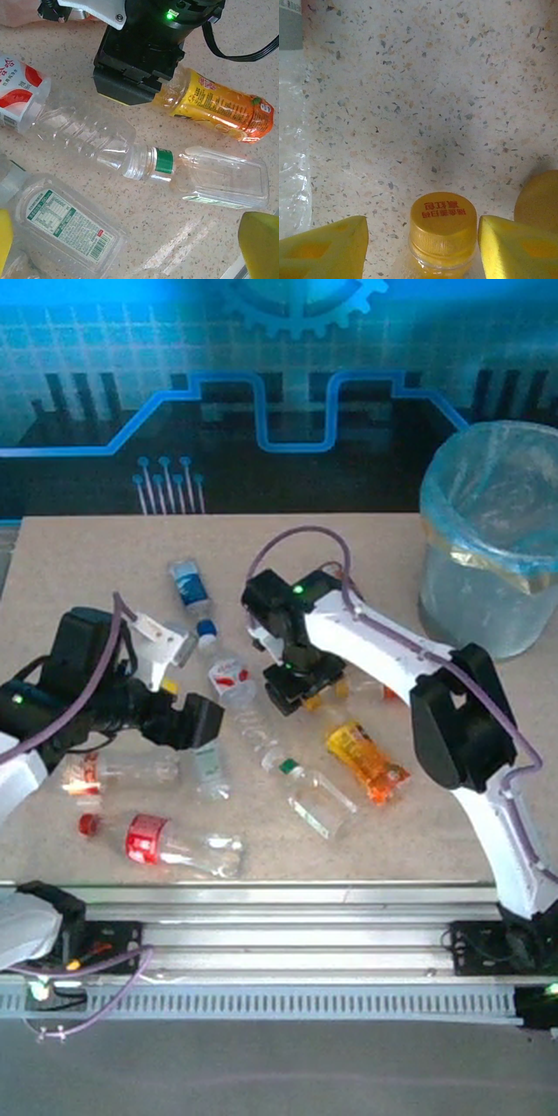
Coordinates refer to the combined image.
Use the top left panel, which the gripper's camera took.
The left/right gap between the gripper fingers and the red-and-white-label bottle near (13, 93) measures 10.2 cm left.
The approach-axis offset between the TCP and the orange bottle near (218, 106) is 22.3 cm.
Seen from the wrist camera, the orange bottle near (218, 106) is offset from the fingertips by 11.1 cm right.
